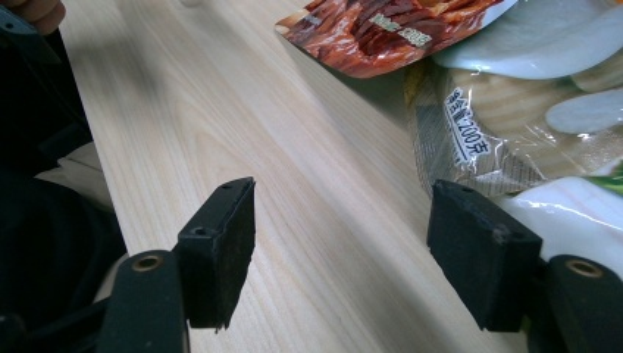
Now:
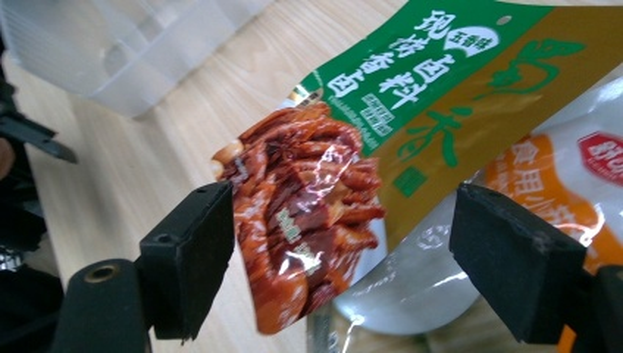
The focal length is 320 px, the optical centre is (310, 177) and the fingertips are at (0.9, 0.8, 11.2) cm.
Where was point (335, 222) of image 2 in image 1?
[442, 13]
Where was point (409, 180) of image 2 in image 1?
out of view
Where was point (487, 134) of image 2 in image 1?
out of view
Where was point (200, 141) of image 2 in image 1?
[261, 15]
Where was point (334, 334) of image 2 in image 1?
[456, 90]
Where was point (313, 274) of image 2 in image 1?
[424, 44]
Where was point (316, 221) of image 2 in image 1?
[418, 17]
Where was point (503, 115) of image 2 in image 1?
out of view
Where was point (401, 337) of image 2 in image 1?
[544, 81]
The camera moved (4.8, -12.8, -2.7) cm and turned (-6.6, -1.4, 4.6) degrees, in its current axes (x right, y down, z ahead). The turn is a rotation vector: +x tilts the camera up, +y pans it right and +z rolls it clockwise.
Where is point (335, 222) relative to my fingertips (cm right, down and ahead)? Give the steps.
In image 1: (442, 13)
Lens distortion: small
Corrected for the turn = (442, 13) rotated by (6.6, 1.4, -4.6) degrees = (445, -50)
Shift in y = -50 - 222 = -272 px
Pixels from centre = -50 - 177 = -227 px
Depth = (focal length × move down - pixels from centre × move ahead) / shift = (320 × (-12.8) - (-227) × (-2.7)) / (-272) = (-4096 - 612.9) / (-272) = -4708.9 / (-272) = 17.3 cm
Right of the camera = (x - centre x) × depth / focal length = (335 - 310) × 17.3 / 320 = 1.4 cm
Down from the camera = (y - centre y) × depth / focal length = (222 - 177) × 17.3 / 320 = 2.4 cm
Offset = (right, down, depth) - fingertips = (1.4, 2.4, 17.3) - (0.9, 0.8, 11.2) = (0.5, 1.6, 6.1) cm
Between the fingers? no
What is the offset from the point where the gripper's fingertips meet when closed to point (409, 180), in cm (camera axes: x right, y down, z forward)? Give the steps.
In image 1: out of view, so can't triangulate
Depth by eye ≈ 15.6 cm
Right of the camera = (x - centre x) × depth / focal length = (409 - 310) × 15.6 / 320 = 4.8 cm
Down from the camera = (y - centre y) × depth / focal length = (180 - 177) × 15.6 / 320 = 0.1 cm
Offset = (right, down, depth) - fingertips = (4.8, 0.1, 15.6) - (0.9, 0.8, 11.2) = (3.9, -0.7, 4.4) cm
Between the fingers? no
